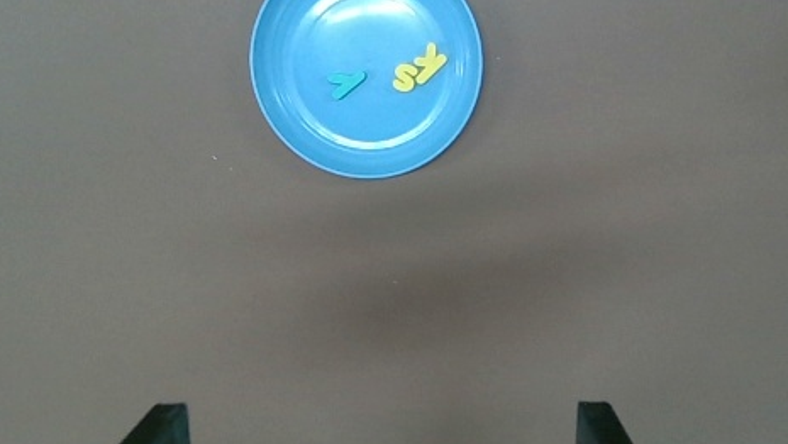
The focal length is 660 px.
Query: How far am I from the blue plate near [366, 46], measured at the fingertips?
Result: Something like 17.4 inches.
